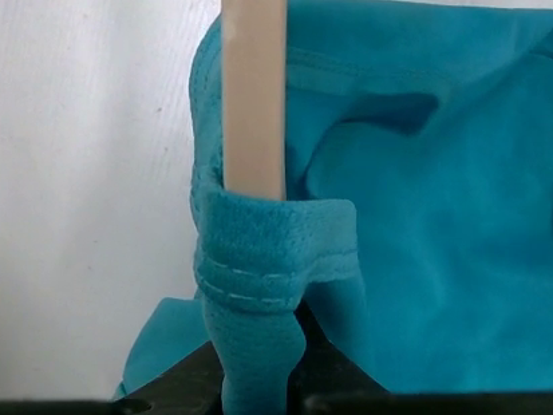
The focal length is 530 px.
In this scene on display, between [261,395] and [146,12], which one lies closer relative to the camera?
[261,395]

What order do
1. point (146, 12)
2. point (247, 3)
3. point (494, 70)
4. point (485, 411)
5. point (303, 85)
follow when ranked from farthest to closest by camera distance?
1. point (146, 12)
2. point (494, 70)
3. point (303, 85)
4. point (247, 3)
5. point (485, 411)

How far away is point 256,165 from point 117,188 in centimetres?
23.9

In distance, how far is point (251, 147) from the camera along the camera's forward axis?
2.70 inches

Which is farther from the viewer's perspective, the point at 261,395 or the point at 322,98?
the point at 322,98

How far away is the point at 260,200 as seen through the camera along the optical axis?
6.9 centimetres

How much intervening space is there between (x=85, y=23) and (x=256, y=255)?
0.263 metres

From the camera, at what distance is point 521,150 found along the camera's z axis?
0.872 ft

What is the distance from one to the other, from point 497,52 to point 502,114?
0.038 m

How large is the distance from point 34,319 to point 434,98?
24.4cm

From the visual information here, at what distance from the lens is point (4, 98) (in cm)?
29.4

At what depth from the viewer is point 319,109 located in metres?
0.219

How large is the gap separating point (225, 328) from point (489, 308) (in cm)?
21.9

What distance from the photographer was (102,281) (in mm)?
295

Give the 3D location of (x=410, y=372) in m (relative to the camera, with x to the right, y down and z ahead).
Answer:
(0.066, 0.082, 0.251)

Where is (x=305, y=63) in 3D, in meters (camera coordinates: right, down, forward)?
(0.012, -0.055, 0.207)

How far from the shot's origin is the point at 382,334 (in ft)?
0.831

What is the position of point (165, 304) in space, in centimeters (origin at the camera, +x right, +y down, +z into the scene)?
(-6.1, 5.3, 28.6)

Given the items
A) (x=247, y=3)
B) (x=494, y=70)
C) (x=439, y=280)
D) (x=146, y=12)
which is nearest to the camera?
(x=247, y=3)

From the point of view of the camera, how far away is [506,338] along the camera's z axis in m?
0.254

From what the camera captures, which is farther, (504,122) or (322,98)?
(504,122)

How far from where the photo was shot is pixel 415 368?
0.251 metres
